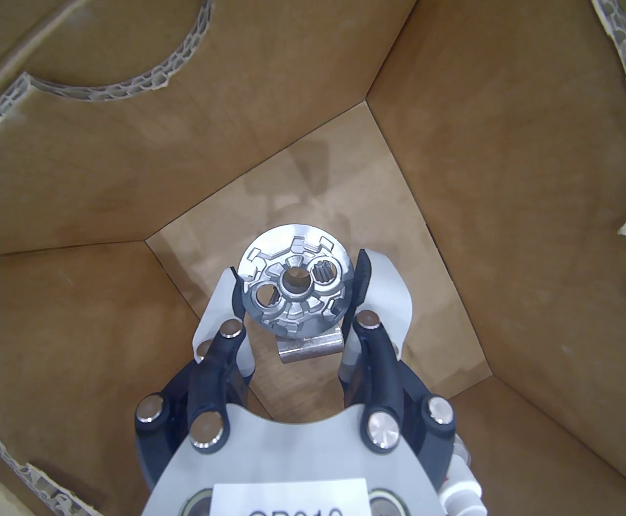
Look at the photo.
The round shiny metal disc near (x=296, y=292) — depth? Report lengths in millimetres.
It's roughly 110 millimetres from the lens.
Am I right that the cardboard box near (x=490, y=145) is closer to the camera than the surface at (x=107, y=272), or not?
yes
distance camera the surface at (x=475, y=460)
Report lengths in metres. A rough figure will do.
0.18 metres, roughly.
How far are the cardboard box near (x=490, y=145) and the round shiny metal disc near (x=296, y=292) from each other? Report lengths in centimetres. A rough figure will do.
Straight line: 12 centimetres.
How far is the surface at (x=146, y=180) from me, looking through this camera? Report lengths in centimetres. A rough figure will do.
The depth is 12 centimetres.
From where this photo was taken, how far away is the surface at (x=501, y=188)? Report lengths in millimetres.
I'd estimate 112 millimetres.
